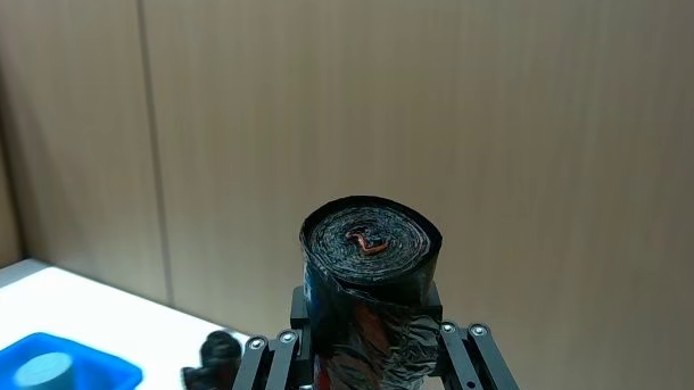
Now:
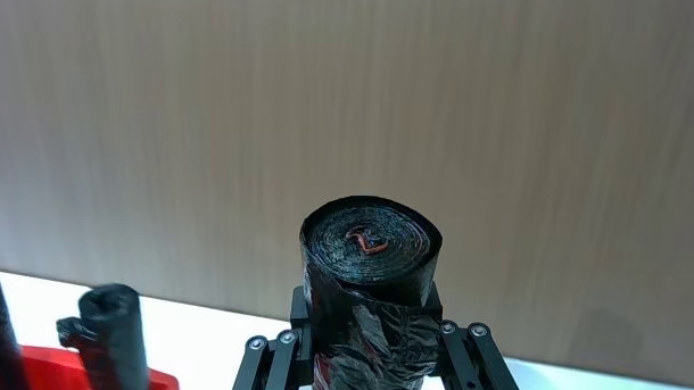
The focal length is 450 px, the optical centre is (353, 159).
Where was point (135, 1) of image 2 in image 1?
[352, 97]
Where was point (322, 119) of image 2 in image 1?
[524, 209]
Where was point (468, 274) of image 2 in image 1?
out of view
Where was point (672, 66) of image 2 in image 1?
out of view
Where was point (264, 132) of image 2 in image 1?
[462, 218]
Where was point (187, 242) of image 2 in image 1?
hidden
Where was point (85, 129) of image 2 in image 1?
[295, 204]
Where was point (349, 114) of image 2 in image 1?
[555, 205]
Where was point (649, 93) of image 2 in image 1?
out of view
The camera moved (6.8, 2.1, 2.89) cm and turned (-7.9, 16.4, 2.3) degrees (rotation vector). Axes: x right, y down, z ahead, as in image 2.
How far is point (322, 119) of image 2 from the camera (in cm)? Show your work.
In image 1: (524, 209)
Lens distortion: small
Corrected for the turn = (524, 209) rotated by (7.9, -16.4, -2.3) degrees = (388, 141)
Shift in x = 388 - 322 = 66 px
Pixels from centre = 388 - 353 = 35 px
Depth = (focal length * move right - pixels from centre * move ahead) / shift = (450 * 6.8 - 35 * 2.89) / 66 = (3060 - 101.15) / 66 = 2958.85 / 66 = 44.8 cm
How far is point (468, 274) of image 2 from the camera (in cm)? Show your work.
In image 1: out of view, so can't triangulate
Estimated depth ≈ 48.0 cm
